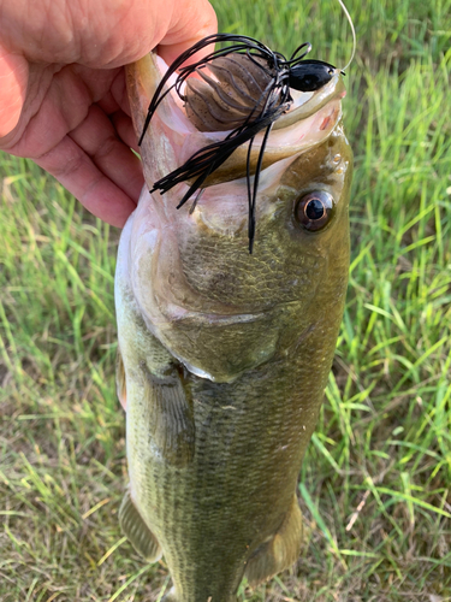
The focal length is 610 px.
Query: Give me the width of the fishing lure located at 235,104, please. (Unit: cm)
Result: 4.0 centimeters.
Query: What's the biggest dimension of the fishing lure located at 235,104? (Unit: cm)
Result: 9.0 centimeters.
Query: Depth of the fishing lure located at 235,104 from the viewer? (Unit: cm)
Result: 20.7 centimeters.
